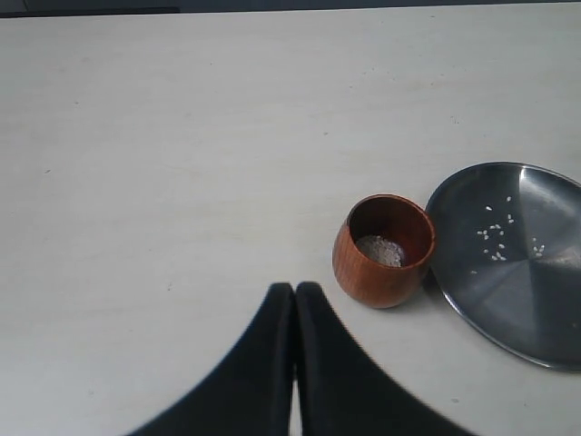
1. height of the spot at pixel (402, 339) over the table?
approximately 0.0 centimetres
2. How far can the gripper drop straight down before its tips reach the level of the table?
approximately 25.1 centimetres
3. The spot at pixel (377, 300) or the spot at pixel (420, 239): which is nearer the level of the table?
the spot at pixel (377, 300)
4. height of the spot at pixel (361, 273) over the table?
approximately 6.1 centimetres
